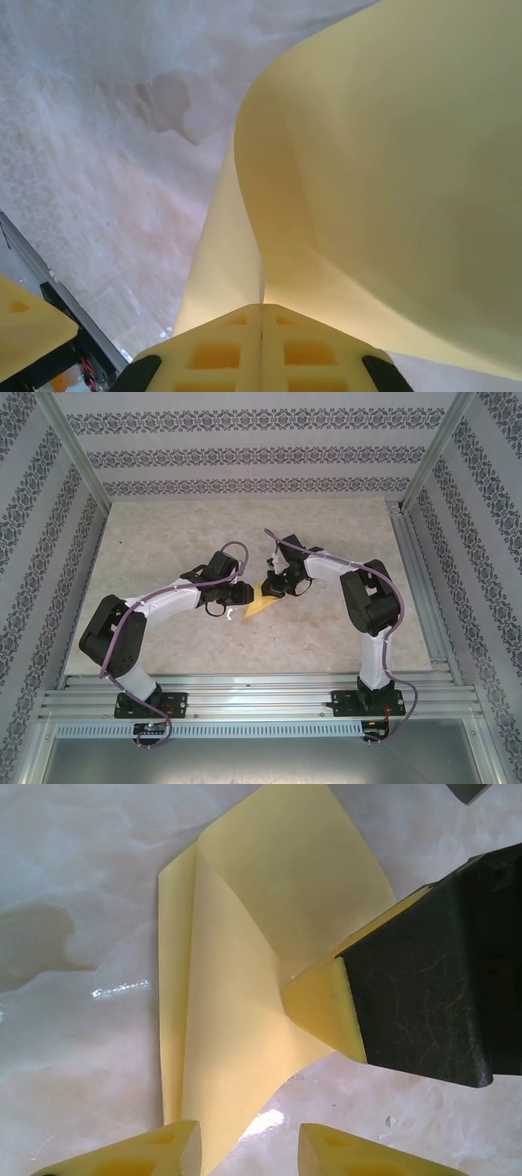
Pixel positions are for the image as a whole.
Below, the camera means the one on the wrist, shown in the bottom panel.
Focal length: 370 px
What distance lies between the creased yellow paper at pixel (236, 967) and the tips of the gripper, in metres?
0.08 metres
